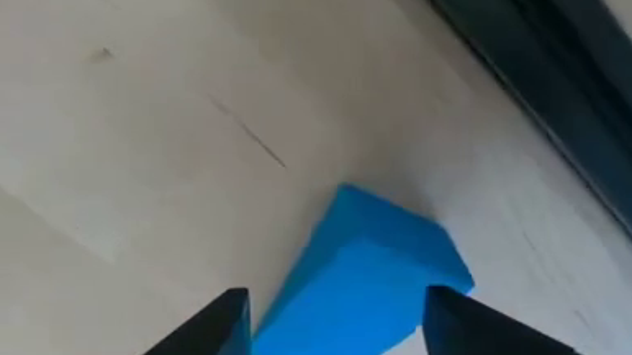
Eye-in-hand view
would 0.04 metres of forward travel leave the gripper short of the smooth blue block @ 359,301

No

